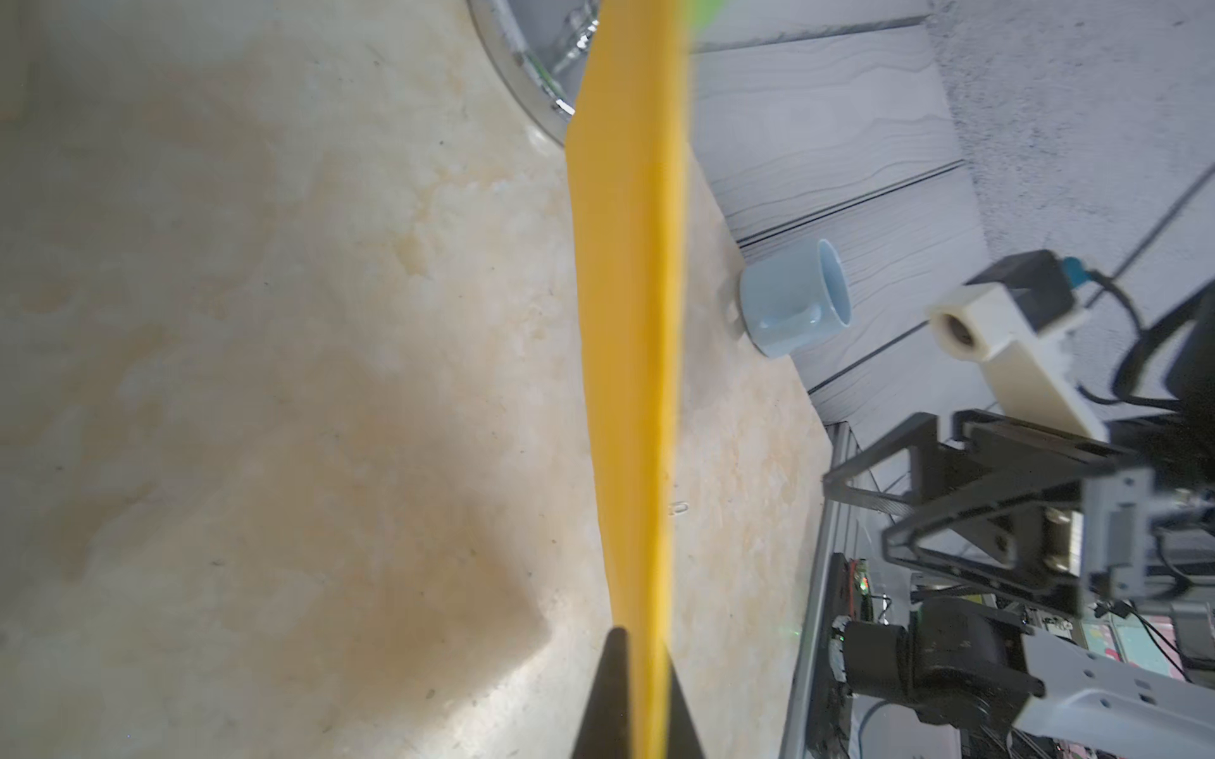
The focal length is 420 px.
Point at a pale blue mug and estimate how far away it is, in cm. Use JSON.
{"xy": [797, 308], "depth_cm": 41.0}
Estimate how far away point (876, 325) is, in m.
0.550
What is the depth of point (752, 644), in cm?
34.5
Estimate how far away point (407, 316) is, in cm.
19.3
